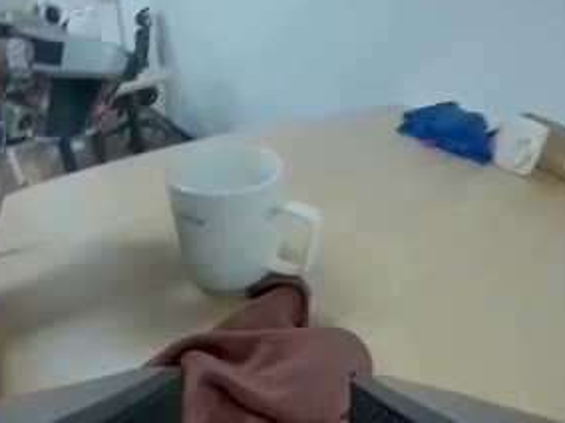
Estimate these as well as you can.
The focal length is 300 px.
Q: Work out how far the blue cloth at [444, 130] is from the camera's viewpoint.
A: 52.4 cm
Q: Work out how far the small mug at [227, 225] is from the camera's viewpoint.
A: 21.0 cm
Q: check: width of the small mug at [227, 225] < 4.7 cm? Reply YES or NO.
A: NO
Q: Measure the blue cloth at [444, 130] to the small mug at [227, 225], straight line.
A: 52.8 cm
